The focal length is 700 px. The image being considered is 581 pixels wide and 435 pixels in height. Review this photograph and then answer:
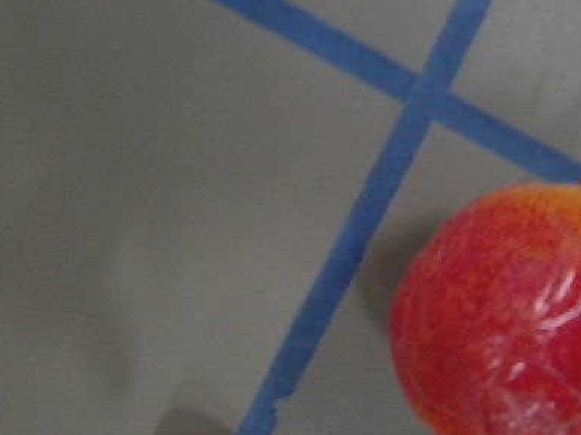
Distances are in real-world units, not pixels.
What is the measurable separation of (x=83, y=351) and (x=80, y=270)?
0.081ft

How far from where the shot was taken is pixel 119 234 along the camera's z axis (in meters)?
0.210

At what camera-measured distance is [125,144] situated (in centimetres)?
20.8

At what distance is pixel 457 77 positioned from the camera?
0.709 feet

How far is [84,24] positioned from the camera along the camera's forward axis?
20.5 cm

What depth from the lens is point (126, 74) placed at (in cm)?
20.7

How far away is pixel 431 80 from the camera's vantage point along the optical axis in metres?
0.215

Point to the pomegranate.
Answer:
[559,332]

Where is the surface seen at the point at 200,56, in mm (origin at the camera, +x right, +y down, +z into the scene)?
(-26, -47, 208)

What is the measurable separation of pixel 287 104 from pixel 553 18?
3.49 inches

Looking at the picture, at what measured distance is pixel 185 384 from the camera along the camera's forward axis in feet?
0.705

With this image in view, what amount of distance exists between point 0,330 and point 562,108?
0.185m

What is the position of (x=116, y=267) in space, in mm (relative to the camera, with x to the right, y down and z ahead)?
(-52, 15, 210)

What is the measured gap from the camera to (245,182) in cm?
21.2
